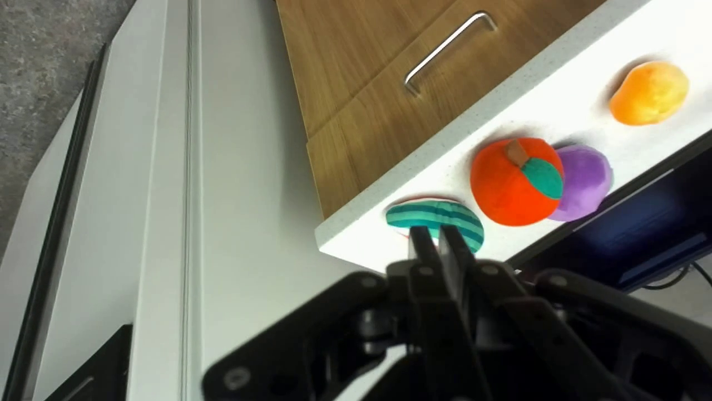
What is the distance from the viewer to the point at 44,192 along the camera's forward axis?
0.907m

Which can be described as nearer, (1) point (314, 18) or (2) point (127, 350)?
(2) point (127, 350)

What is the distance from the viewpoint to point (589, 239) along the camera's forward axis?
1.817 ft

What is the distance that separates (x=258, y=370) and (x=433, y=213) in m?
0.342

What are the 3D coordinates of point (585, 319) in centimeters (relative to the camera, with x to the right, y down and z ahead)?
(6.2, 3.2, 11.2)

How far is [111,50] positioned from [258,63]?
39.2 cm

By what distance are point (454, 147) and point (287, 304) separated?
0.797 feet

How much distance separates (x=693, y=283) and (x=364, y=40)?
669mm

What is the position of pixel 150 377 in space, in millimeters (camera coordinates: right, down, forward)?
(-154, 131, 303)

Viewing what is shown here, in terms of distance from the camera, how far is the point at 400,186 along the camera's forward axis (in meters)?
0.409

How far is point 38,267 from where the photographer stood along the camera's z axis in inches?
23.38

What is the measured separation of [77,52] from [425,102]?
106.1cm

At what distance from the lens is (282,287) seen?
46.1cm

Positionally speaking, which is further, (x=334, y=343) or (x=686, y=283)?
(x=686, y=283)

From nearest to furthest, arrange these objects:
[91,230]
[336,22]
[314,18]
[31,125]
[91,230]
[336,22]
[314,18]
[31,125]

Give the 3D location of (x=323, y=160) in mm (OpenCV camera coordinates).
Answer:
(-46, -55, 549)

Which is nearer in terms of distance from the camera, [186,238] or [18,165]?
[186,238]

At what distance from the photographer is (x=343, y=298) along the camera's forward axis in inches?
4.41

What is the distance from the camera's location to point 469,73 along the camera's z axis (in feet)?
1.383

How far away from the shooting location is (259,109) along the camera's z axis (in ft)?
2.237

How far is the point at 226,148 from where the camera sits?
0.548 meters

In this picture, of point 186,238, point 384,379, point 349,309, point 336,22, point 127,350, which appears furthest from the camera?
point 336,22

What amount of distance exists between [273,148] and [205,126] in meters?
0.123
